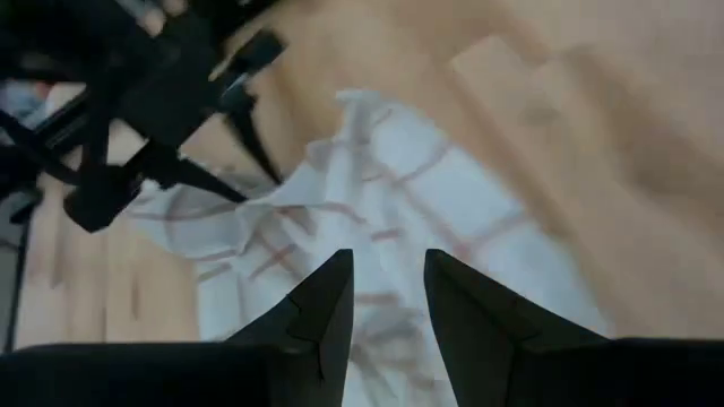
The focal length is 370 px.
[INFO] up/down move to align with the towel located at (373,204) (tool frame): 4 cm down.
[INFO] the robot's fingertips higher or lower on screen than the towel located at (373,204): Lower.
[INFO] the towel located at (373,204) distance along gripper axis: 16 cm.
